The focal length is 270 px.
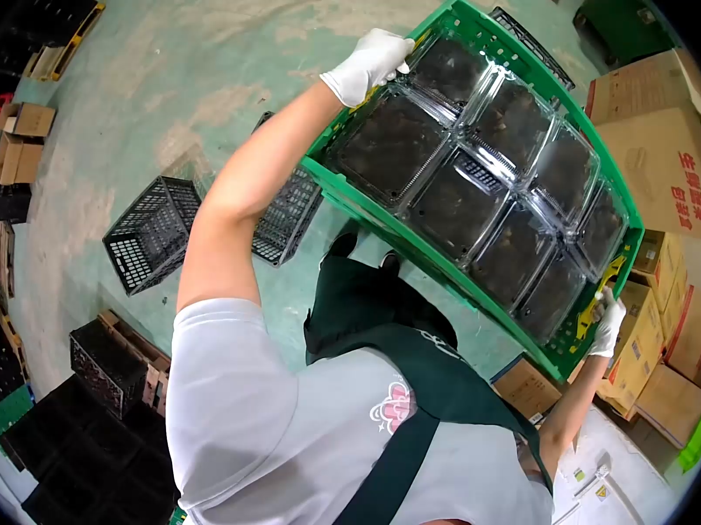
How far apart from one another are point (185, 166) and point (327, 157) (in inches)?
48.34

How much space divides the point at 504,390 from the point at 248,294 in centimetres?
161.3

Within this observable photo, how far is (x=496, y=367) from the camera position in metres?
1.351

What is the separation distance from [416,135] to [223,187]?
0.921 feet

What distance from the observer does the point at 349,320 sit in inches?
16.70

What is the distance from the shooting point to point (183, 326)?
0.171 meters

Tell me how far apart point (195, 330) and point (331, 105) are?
238 mm

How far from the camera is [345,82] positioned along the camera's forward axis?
23.0 centimetres

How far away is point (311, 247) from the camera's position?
4.234 feet

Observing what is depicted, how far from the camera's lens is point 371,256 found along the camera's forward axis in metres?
1.322

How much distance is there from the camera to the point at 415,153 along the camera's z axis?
361 mm

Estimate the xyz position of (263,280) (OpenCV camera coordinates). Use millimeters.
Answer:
(-408, 85, 1214)

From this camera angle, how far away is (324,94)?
0.227 meters

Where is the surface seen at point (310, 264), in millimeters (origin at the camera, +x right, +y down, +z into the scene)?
(-197, 12, 1303)

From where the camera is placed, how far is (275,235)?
4.148 ft

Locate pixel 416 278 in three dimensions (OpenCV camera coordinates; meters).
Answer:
(0.327, 0.079, 1.314)
